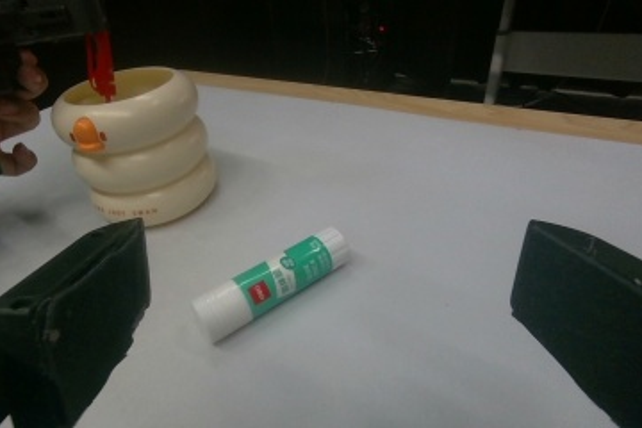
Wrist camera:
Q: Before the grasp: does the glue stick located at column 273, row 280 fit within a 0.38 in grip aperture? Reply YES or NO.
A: NO
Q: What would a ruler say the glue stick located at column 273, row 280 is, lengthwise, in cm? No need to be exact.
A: 9 cm
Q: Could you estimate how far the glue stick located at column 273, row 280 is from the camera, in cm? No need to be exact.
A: 21 cm
